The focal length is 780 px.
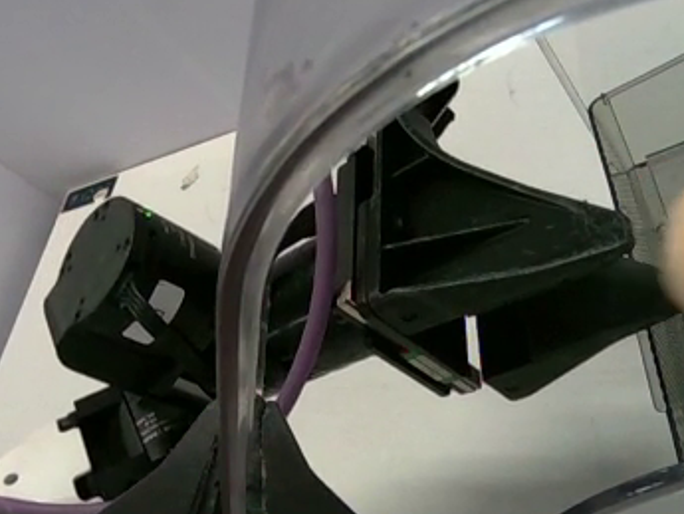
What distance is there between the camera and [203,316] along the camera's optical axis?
0.312 m

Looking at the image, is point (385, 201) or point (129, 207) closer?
point (385, 201)

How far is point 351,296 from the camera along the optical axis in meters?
0.257

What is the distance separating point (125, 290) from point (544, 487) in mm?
279

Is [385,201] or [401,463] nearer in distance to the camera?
[385,201]

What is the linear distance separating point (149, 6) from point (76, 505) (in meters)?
0.542

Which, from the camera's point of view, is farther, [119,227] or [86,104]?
[86,104]

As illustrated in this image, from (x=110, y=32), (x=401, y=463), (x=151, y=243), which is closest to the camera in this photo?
(x=151, y=243)

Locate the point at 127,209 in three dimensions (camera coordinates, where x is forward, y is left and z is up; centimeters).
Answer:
(29.8, 8.3, 1.8)

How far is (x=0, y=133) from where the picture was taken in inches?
37.93

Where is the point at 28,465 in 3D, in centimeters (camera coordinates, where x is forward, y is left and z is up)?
(34.1, 14.5, -9.6)

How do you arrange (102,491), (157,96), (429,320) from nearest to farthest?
1. (429,320)
2. (102,491)
3. (157,96)

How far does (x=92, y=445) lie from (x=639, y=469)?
0.285 metres

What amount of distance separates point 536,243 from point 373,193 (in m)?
0.057

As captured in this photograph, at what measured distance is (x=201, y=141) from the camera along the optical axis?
898 millimetres

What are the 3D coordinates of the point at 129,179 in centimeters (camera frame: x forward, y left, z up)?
(96.1, 26.5, 9.6)

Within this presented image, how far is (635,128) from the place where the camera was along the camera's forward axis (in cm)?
36.4

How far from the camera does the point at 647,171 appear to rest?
0.361 metres

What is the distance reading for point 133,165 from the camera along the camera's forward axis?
0.965m

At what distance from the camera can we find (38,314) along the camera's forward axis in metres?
0.925

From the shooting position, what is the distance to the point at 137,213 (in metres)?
0.296

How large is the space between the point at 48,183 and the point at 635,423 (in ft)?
2.801

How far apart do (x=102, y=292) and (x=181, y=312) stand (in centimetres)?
3.3
